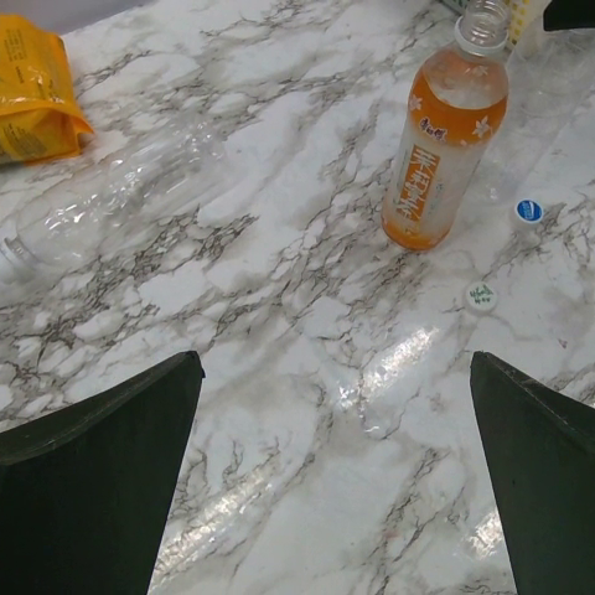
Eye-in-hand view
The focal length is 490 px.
With a depth crop keeping only points closer than some threshold, which of the white cap at x=479, y=294 or the orange bottle at x=459, y=89 could be kept while the other is removed? The orange bottle
With a depth crop keeping only points farther than some threshold, which of the white cap at x=479, y=294 or the orange bottle at x=459, y=89 could be kept while the other is removed? The white cap
With y measured upward from the image's bottom edge, is the y of the orange bottle at x=459, y=89 greater than the y of the white cap at x=479, y=294? Yes
Judging by the camera image, is 'the gripper is not to the right of the white cap at x=479, y=294' true or false? True
